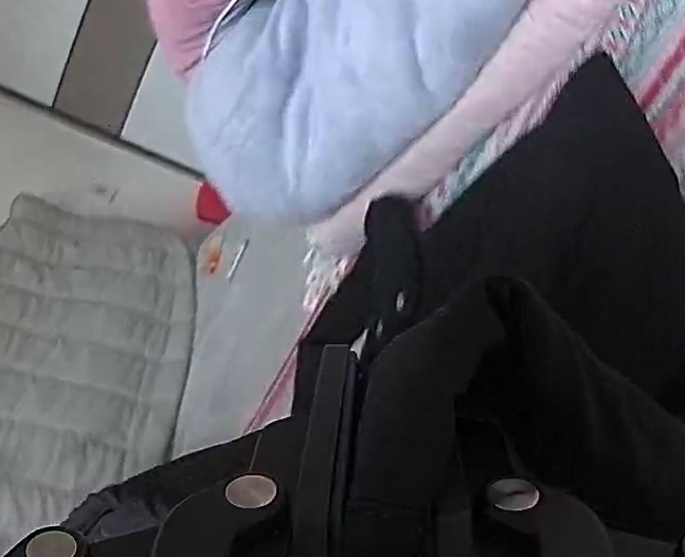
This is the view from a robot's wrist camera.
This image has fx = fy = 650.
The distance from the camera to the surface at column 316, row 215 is 66.6 centimetres.
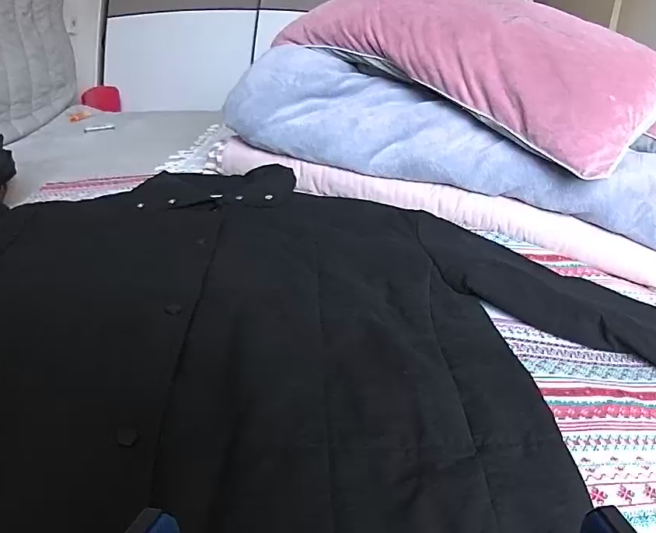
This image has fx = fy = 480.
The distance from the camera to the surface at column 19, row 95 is 118.4 centimetres.
